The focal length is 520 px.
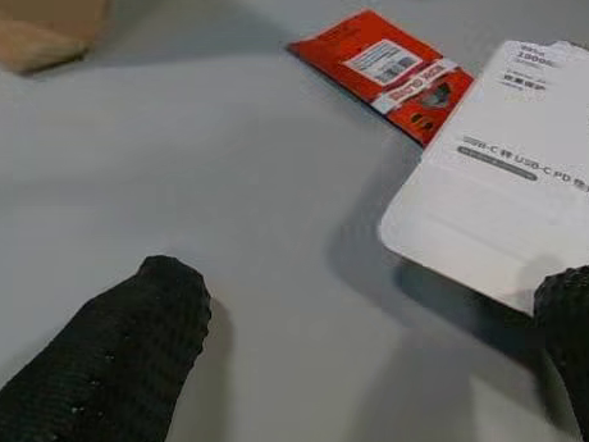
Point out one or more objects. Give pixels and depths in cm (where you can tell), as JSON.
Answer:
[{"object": "white cable package", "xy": [583, 208]}, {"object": "red packet", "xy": [380, 71], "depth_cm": 18.1}]

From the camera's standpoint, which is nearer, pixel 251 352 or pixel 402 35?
pixel 251 352

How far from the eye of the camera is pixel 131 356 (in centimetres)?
7.0

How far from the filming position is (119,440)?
0.07 metres

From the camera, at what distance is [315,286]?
4.36 inches

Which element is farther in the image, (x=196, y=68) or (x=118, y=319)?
(x=196, y=68)

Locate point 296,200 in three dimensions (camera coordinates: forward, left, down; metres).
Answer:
(0.127, -0.001, -0.005)

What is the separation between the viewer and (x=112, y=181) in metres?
0.12

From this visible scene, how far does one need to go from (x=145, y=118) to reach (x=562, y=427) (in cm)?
12.0

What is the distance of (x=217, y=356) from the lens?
96 millimetres

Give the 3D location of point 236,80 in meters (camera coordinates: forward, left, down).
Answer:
(0.156, 0.017, -0.041)

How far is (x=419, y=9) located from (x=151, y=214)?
174 mm

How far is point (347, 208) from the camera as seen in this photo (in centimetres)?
12.9

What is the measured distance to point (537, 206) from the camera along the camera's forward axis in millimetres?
115

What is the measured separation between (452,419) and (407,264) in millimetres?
38

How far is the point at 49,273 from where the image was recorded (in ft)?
0.33

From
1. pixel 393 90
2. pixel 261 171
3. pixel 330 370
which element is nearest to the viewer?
pixel 330 370

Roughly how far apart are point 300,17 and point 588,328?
15.5 cm
